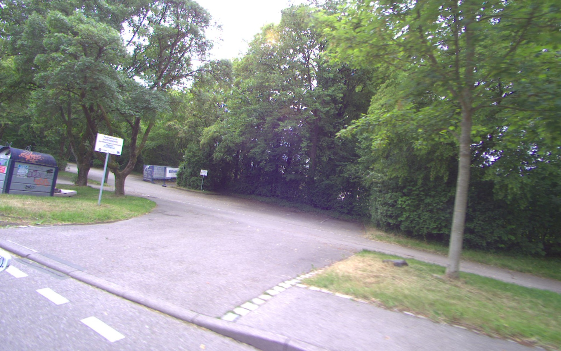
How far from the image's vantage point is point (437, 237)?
1243cm

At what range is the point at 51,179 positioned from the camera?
10.7 meters

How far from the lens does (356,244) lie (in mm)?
9999

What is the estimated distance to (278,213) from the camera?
724 inches

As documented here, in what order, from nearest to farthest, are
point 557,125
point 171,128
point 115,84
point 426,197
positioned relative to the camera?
1. point 557,125
2. point 115,84
3. point 426,197
4. point 171,128

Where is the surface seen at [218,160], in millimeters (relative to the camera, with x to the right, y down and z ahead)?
(-6495, -2262, 29537)

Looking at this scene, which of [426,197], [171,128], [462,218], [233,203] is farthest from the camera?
[171,128]

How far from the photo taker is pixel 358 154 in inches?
792

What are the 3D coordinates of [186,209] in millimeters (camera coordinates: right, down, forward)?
(-4313, 1139, 13063)

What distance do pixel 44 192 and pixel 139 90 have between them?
4.93 meters

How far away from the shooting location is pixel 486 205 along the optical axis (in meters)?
11.4

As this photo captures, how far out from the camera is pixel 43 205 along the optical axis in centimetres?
745

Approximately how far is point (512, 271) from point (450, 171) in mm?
4198

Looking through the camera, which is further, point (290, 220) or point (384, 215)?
point (290, 220)

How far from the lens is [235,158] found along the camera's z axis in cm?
3065

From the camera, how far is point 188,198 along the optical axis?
841 inches

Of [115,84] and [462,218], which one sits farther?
[115,84]

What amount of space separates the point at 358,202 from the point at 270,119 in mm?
8382

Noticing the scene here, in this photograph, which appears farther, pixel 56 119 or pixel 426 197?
pixel 56 119

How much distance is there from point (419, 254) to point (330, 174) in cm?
1371

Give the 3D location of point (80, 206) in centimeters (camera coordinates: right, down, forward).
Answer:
(-569, 62, 815)

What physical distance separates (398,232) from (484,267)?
431 cm

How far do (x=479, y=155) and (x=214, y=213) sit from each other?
11.4 meters
